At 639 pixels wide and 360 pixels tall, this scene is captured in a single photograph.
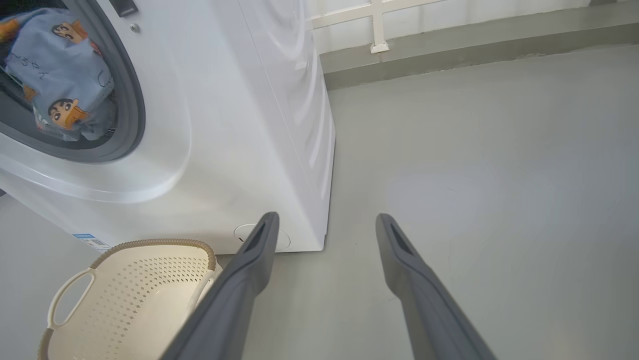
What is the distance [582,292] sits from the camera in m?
0.34

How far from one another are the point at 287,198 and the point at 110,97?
261mm

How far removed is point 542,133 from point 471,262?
0.41 m

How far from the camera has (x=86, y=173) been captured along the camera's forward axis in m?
0.40

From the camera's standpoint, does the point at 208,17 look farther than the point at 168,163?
No

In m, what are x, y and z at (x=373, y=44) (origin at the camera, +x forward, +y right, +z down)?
(0.987, 0.218, -0.548)

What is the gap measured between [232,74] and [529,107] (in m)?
0.78

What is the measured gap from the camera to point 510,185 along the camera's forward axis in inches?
19.83

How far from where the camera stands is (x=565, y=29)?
775mm

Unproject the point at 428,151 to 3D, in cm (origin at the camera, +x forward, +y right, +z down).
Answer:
(63.3, 28.0, -7.2)

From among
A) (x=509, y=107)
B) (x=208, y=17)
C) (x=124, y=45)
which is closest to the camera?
(x=208, y=17)

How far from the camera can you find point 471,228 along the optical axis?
463 millimetres

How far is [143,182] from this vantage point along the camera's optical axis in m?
0.40

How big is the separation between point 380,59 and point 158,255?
3.045 ft

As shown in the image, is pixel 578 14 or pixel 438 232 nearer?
pixel 438 232

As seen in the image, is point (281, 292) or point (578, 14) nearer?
point (281, 292)

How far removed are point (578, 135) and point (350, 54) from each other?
2.572 feet

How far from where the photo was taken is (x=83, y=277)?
435 millimetres

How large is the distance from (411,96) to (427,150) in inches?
11.15

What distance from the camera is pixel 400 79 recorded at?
92.2 cm

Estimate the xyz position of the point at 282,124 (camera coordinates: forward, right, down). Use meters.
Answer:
(0.329, -0.050, -0.073)

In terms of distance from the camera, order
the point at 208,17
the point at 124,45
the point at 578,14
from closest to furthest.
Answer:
the point at 208,17, the point at 124,45, the point at 578,14

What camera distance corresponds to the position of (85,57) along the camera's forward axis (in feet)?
0.81
